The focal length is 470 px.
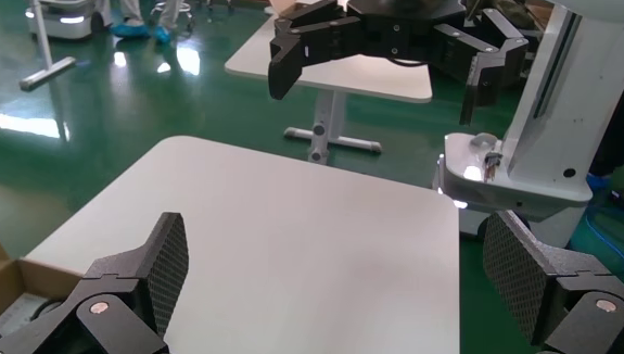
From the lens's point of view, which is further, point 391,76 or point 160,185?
point 391,76

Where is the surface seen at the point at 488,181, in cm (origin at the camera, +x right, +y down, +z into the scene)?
(70.8, 2.1, 190.8)

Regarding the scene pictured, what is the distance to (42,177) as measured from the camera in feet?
7.374

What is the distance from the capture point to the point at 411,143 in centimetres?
292.9

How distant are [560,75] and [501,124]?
169.0 cm

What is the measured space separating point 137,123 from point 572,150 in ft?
7.435

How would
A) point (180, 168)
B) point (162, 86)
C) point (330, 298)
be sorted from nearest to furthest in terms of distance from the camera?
1. point (330, 298)
2. point (180, 168)
3. point (162, 86)

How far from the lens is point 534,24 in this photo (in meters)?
3.489

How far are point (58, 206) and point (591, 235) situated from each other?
2522 mm

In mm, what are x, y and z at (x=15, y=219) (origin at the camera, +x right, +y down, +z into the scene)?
(-1262, 183, 1963)

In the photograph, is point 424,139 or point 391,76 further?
point 424,139

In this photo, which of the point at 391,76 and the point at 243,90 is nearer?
the point at 391,76

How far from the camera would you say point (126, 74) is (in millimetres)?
3456

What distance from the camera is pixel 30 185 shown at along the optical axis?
218.2cm

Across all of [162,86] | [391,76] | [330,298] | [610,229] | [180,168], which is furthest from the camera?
[162,86]

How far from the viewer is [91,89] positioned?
10.409 ft

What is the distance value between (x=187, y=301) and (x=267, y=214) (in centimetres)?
22.5

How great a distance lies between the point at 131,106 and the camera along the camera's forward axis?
298.6cm

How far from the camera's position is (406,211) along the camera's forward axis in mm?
837

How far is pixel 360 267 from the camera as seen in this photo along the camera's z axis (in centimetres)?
69.5

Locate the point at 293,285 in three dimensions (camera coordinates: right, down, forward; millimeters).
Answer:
(-26, 151, 651)

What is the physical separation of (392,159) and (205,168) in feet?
6.405

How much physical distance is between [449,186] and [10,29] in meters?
4.112
